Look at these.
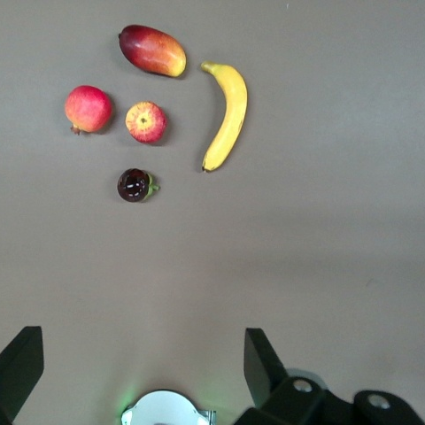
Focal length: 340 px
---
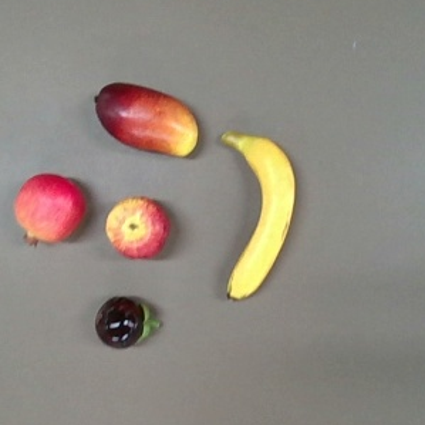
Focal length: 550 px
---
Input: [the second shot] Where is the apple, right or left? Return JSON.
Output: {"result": "left"}
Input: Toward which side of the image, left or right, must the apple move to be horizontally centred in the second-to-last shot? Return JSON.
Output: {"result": "right"}
